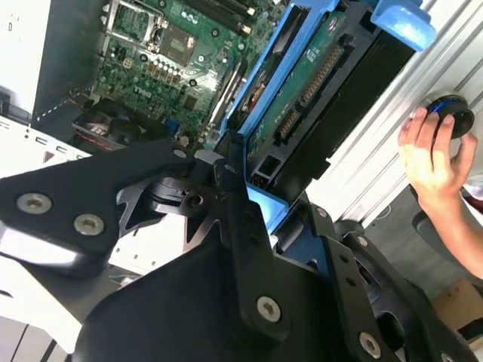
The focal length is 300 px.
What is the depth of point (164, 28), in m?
0.392
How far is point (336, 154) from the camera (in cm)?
50.9
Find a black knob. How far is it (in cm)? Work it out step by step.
Location: (463, 121)
Edge pixels: (439, 98), (466, 133)
Size in the image = sqrt((466 - 439)^2 + (133 - 98)^2) = 44 px
Real size ≈ 6.2 cm
Depth = focal length * real size / size in the image = 300 * 6.2 / 44 = 42.3 cm
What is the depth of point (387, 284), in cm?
10.2
